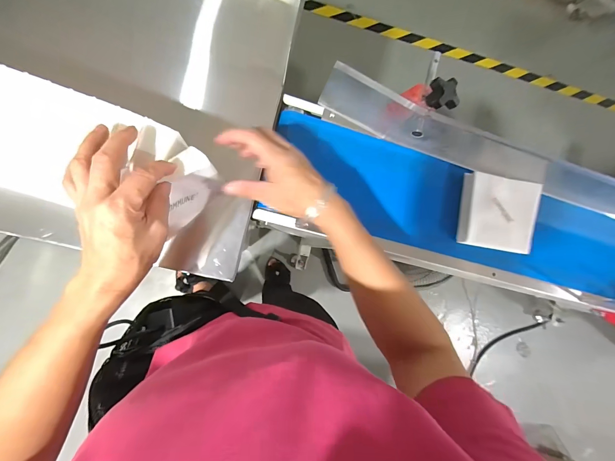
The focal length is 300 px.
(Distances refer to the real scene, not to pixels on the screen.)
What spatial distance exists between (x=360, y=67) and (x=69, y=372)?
165.0 centimetres

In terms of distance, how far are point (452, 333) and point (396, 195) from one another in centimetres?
117.2

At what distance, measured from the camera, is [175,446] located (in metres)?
0.170

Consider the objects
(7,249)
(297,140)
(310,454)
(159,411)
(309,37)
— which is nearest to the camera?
(310,454)

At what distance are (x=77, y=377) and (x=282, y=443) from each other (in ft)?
0.718

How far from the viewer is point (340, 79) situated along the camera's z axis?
0.397 m

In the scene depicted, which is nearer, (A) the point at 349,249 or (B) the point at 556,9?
(A) the point at 349,249

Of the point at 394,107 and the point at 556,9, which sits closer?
the point at 394,107

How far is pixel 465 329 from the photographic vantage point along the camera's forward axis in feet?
4.656

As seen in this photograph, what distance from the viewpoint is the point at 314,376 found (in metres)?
0.206

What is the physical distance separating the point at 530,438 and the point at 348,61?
2149 millimetres

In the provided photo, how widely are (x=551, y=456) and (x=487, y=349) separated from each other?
0.596 meters

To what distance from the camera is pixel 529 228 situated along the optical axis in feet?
1.607

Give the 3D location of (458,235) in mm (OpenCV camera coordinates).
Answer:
(253, 9, 500)

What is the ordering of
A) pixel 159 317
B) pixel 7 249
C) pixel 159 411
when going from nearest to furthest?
pixel 159 411
pixel 159 317
pixel 7 249

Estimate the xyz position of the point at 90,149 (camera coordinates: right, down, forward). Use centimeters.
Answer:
(-19.7, -7.3, 26.9)

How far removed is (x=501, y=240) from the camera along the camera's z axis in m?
0.495

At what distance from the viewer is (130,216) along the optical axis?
0.254m

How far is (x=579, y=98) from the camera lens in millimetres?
1578

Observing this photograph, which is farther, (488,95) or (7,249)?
(488,95)

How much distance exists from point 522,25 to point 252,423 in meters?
2.300

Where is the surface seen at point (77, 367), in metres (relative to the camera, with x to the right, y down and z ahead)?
(-0.205, 0.122, 0.266)

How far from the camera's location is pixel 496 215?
1.621 ft
